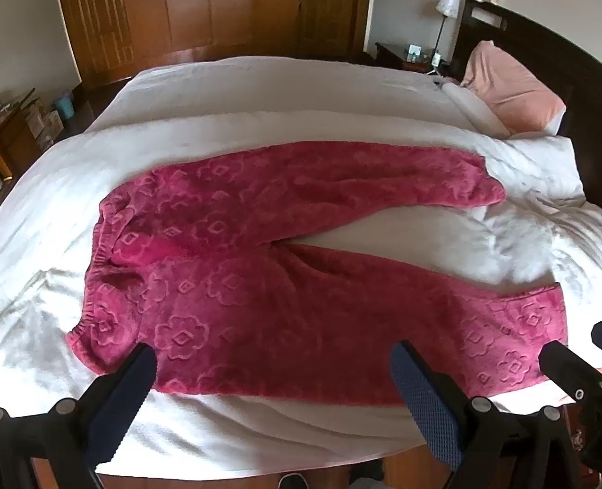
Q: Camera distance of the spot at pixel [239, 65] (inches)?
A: Somewhere near 52.2 inches.
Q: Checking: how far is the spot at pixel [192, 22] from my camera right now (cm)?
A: About 197.7 centimeters.
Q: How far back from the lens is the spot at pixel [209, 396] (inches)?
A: I'd estimate 13.7 inches.
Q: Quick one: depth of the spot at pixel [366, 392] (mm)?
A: Around 359 millimeters.
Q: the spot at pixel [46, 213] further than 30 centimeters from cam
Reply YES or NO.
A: YES
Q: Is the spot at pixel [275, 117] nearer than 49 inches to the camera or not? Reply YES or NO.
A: YES
